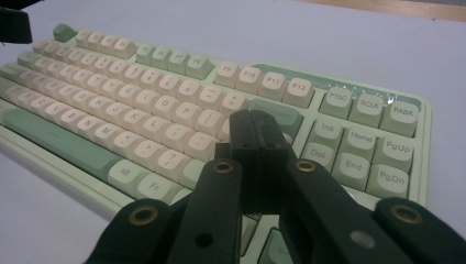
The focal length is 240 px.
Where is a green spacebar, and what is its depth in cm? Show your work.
Position in the image: (85, 154)
Endpoints: (55, 153), (66, 130)
Size in pixels = sqrt((66 - 55)^2 + (153 - 130)^2) = 25 px
Actual size ≈ 1.7 cm
Distance from the camera = focal length * actual size / size in pixels = 240 * 1.7 / 25 = 16.3 cm
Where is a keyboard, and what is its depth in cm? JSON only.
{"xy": [119, 105], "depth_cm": 18.0}
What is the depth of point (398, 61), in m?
0.23
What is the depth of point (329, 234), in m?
0.05
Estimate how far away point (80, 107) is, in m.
0.19
